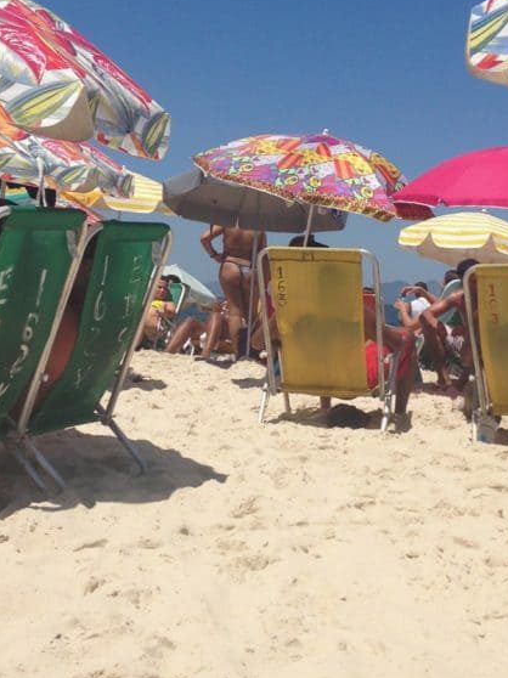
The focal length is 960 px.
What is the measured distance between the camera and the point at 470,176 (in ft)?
19.6

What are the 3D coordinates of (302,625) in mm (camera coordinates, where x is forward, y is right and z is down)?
(2613, 129, 760)

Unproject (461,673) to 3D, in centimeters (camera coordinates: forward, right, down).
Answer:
(241, 51, 82)

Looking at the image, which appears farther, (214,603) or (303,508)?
(303,508)

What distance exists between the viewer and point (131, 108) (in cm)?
375

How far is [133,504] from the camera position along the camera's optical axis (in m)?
3.57

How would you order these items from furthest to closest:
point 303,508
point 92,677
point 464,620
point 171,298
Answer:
1. point 171,298
2. point 303,508
3. point 464,620
4. point 92,677

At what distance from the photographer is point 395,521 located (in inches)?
138

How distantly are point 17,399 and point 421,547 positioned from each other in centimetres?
163

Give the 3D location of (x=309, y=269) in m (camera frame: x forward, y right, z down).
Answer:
(5.32, 0.31, -0.39)

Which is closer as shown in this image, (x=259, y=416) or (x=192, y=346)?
(x=259, y=416)

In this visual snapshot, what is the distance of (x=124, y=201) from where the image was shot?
1271cm

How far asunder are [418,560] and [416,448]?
5.70ft

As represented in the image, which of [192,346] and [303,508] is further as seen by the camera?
[192,346]

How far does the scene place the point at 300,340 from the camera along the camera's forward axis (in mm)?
5436

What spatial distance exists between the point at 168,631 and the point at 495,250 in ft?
37.3

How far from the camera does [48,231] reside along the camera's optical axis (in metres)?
3.36

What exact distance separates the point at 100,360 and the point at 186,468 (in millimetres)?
603

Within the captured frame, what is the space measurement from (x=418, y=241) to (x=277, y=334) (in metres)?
7.87

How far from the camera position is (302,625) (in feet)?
8.57

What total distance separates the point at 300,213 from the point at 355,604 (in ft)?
23.1

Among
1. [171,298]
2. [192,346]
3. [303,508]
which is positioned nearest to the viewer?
[303,508]

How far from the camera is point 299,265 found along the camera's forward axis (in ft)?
17.5
